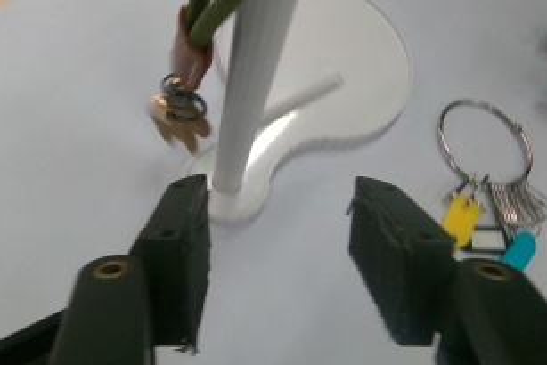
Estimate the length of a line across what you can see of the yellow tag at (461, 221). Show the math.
True span ≈ 2.3 cm
Endpoints: (445, 215), (474, 226)
Span in pixels = √((474 − 445)² + (226 − 215)²) = 31 px
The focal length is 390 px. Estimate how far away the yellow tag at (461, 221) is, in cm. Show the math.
Distance from the camera = focal length × true span ÷ span in pixels = 390 × 2.3 ÷ 31 = 28.9 cm
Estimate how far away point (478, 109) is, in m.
0.343
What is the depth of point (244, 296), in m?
0.258
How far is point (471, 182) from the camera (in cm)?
31.4
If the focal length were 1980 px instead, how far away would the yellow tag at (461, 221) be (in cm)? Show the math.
Distance from the camera = focal length × true span ÷ span in pixels = 1980 × 2.3 ÷ 31 = 146.9 cm
